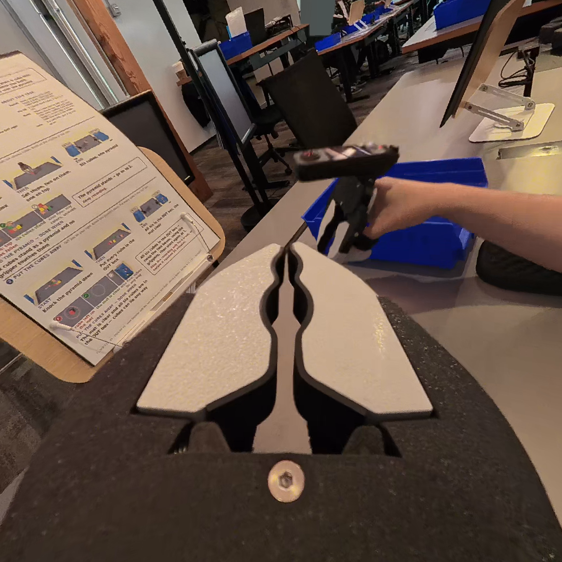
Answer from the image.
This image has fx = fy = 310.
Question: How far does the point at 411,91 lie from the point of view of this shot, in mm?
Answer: I'd estimate 1396 mm.

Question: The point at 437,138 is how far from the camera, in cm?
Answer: I'd estimate 94.9 cm.

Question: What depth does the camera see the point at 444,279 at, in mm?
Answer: The point at 444,279 sits about 505 mm away.

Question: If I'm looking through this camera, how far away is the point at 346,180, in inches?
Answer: Roughly 16.0 in from the viewpoint.

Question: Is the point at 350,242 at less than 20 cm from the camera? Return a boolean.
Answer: false

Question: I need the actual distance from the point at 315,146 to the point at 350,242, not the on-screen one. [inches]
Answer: It's about 43.5 in.

